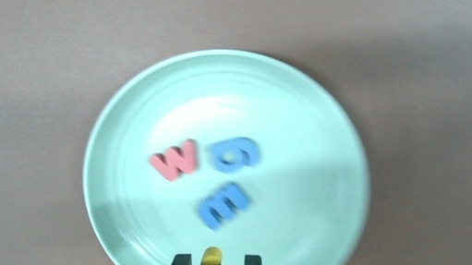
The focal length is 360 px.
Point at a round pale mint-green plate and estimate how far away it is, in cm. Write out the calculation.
Pixel: (305, 187)
Edges: (85, 160), (369, 183)
Span in pixels = √((369 − 85)² + (183 − 160)²) = 285 px
Actual span ≈ 19.7 cm
Distance from the camera = focal length × actual span / span in pixels = 360 × 19.7 / 285 = 24.9 cm
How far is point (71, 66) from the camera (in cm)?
26.1
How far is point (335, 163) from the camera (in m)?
0.254
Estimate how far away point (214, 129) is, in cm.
26.0
